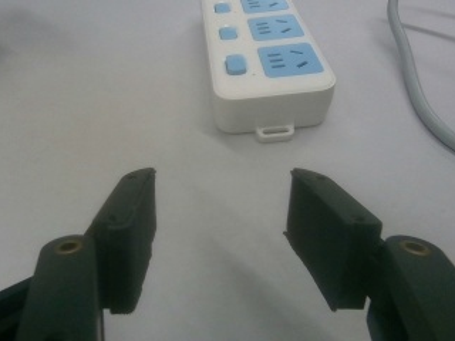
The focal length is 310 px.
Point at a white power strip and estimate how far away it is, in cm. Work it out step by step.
Pixel: (272, 76)
Endpoints: (211, 74), (324, 61)
Size in the image = √((324 - 211)² + (74 - 61)²) = 114 px
True size ≈ 6.9 cm
Depth = focal length · true size / size in the image = 310 · 6.9 / 114 = 18.8 cm
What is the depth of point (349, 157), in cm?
17.5
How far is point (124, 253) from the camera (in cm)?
6.9
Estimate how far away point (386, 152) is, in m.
0.175
